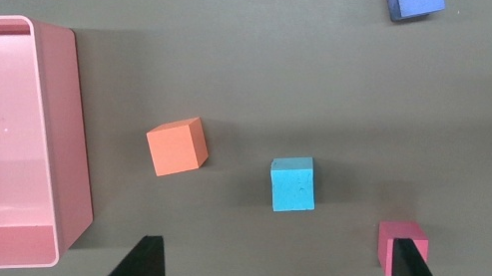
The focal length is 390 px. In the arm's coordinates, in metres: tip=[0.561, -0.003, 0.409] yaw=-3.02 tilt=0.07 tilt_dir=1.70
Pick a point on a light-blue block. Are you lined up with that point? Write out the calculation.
Light-blue block: at (291, 173)
Where the gripper would land: (297, 99)
Error right in the picture ≈ -0.008 m
Error up in the picture ≈ -0.093 m
Picture right, in the arm's axes = (cos(yaw), sin(yaw)) = (cos(-3.02), sin(-3.02)) = (-0.993, -0.121)
Picture up, in the arm's axes = (-sin(yaw), cos(yaw)) = (0.121, -0.993)
Move = error right * picture right + error up * picture up = -0.008 * (-0.993, -0.121) + (-0.093) * (0.121, -0.993) = (-0.003, 0.093) m
Target = tip + move = (0.561, -0.003) + (-0.003, 0.093) = (0.558, 0.090) m
Length of the move = sqrt((-0.003)^2 + 0.093^2) = 0.093 m
Lined up (within 0.02 m)? 0.093 >= 0.02, so no
